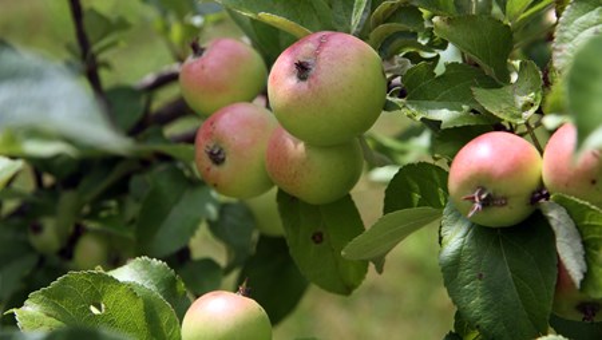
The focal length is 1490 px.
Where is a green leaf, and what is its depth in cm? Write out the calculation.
Position in the image: (323, 241)
Edges: (281, 190), (352, 291)
Span in pixels = √((352 - 281)² + (291 - 190)²) = 123 px
Actual span ≈ 6.4 cm
Depth = focal length · actual span / span in pixels = 1490 · 6.4 / 123 = 77.5 cm
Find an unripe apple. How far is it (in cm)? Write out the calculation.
Position in the image: (327, 87)
Edges: (270, 103), (383, 72)
Span in pixels = √((383 - 270)² + (103 - 72)²) = 117 px
Actual span ≈ 5.2 cm
Depth = focal length · actual span / span in pixels = 1490 · 5.2 / 117 = 66.2 cm
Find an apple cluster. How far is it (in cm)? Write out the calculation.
Position in the image: (294, 122)
Edges: (198, 130), (383, 103)
Span in pixels = √((383 - 198)² + (130 - 103)²) = 187 px
Actual span ≈ 9.0 cm
Depth = focal length · actual span / span in pixels = 1490 · 9.0 / 187 = 71.7 cm
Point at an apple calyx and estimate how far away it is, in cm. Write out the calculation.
Position in the image: (483, 200)
Edges: (462, 198), (505, 198)
Span in pixels = 505 - 462 = 43 px
Actual span ≈ 1.8 cm
Depth = focal length · actual span / span in pixels = 1490 · 1.8 / 43 = 62.4 cm
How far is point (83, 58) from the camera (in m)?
0.97
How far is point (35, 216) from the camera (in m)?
0.93
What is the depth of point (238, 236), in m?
0.89
